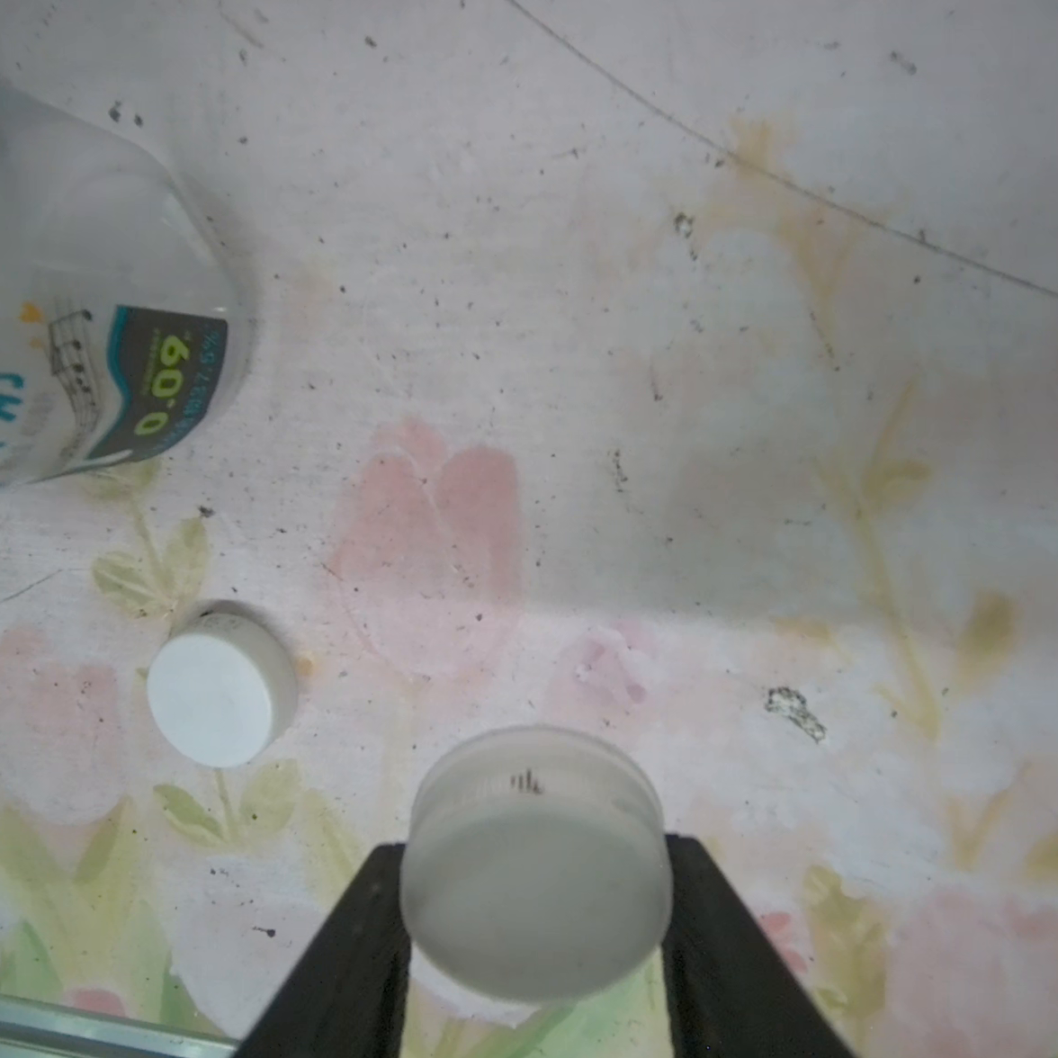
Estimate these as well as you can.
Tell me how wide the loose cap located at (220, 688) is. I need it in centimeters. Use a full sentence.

In reality, the loose cap located at (220, 688) is 4.3 centimeters wide.

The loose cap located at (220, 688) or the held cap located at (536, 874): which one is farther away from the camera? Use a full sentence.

Comparing how far the loose cap located at (220, 688) and the held cap located at (536, 874) are from the camera, the farther is the loose cap.

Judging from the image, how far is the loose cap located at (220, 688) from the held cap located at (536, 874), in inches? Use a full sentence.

As the crow flies, the loose cap located at (220, 688) to the held cap located at (536, 874) is 4.9 inches.

